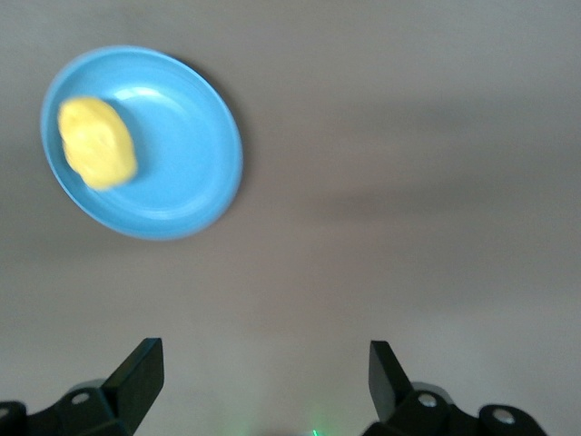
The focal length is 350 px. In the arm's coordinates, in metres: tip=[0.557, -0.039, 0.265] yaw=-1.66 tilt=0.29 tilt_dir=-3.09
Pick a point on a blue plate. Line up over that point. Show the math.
Blue plate: pixel (180, 124)
Spot straight below the gripper: (270, 181)
Offset right in the image ≈ -0.094 m
Offset up in the image ≈ 0.067 m
Image right, in the arm's axes = (cos(yaw), sin(yaw)) = (cos(-1.66), sin(-1.66)) = (-0.089, -0.996)
Image up, in the arm's axes = (-sin(yaw), cos(yaw)) = (0.996, -0.089)
Move = offset right × image right + offset up × image up = -0.094 × (-0.089, -0.996) + 0.067 × (0.996, -0.089) = (0.075, 0.088) m
Target = tip + move = (0.557, -0.039) + (0.075, 0.088) = (0.632, 0.049) m
Distance to move = √(0.075² + 0.088²) = 0.116 m
Lined up to begin with (within 0.02 m)? 0.116 ≥ 0.02, so no
